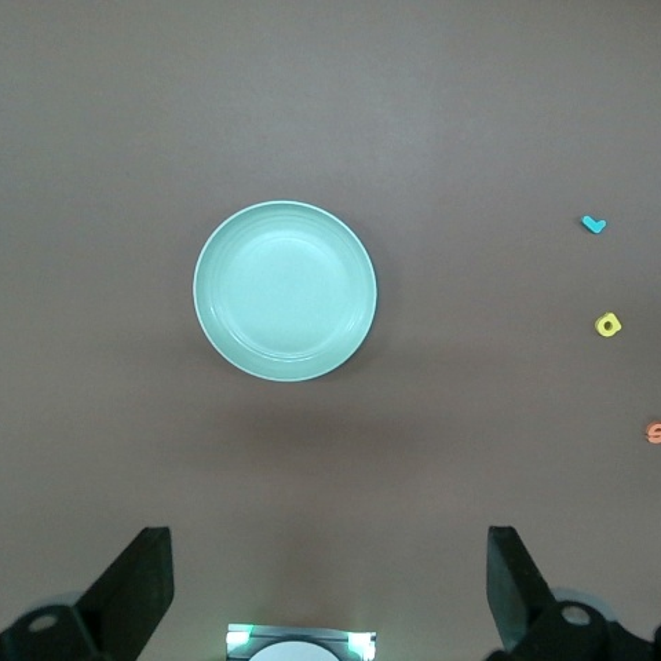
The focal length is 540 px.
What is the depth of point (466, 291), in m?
0.613
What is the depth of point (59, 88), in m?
0.549
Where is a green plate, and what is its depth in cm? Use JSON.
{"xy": [285, 292], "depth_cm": 60.1}
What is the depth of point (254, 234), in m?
0.584
